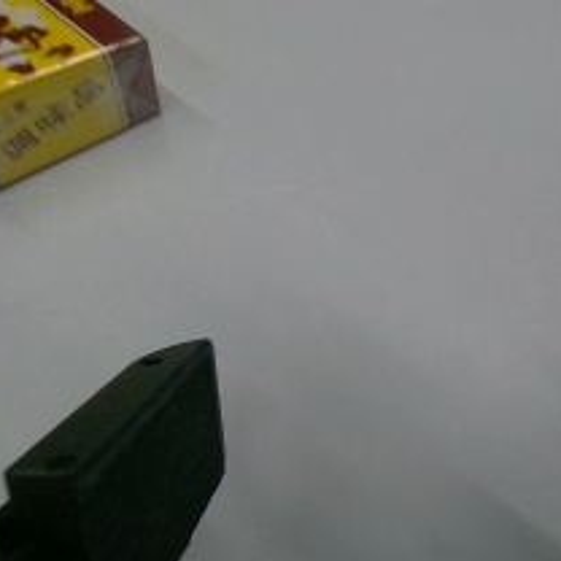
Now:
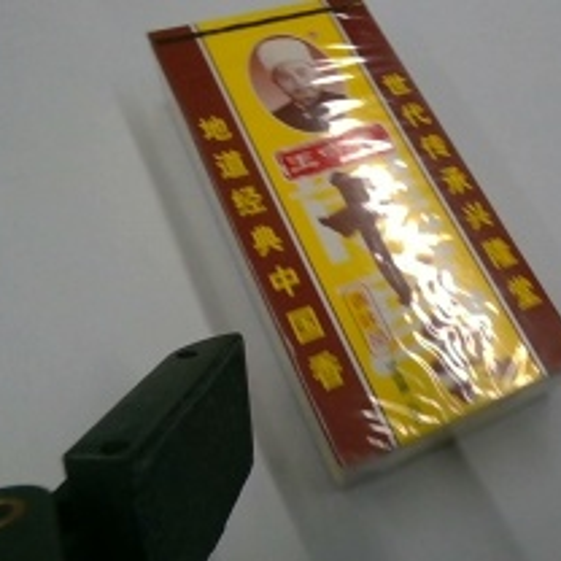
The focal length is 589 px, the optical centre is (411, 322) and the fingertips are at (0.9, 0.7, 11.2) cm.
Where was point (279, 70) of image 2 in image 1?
out of view
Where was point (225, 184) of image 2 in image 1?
out of view
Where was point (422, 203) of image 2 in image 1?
out of view
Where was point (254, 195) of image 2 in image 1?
out of view
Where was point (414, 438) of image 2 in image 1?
out of view
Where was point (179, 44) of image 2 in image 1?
out of view
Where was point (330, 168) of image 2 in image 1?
out of view
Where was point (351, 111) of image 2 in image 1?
out of view
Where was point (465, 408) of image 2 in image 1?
[24, 79]
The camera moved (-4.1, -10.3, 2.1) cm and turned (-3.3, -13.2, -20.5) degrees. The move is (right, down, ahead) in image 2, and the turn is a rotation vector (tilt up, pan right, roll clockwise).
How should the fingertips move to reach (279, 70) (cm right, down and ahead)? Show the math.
Match in image 1: out of view, so can't triangulate
Depth by eye ≈ 14.9 cm
Right of the camera = (x - centre x) · depth / focal length = (279 - 411) · 14.9 / 589 = -3.3 cm
Down from the camera = (y - centre y) · depth / focal length = (70 - 322) · 14.9 / 589 = -6.4 cm
Offset = (right, down, depth) - fingertips = (-3.3, -6.4, 14.9) - (0.9, 0.7, 11.2) = (-4.2, -7.1, 3.7) cm
Is that point where the fingertips would close? no
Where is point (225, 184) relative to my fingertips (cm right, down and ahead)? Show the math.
Match in image 1: out of view, so can't triangulate
Depth by eye ≈ 13.3 cm
Right of the camera = (x - centre x) · depth / focal length = (225 - 411) · 13.3 / 589 = -4.2 cm
Down from the camera = (y - centre y) · depth / focal length = (184 - 322) · 13.3 / 589 = -3.1 cm
Offset = (right, down, depth) - fingertips = (-4.2, -3.1, 13.3) - (0.9, 0.7, 11.2) = (-5.1, -3.8, 2.1) cm
Is that point where the fingertips would close? no
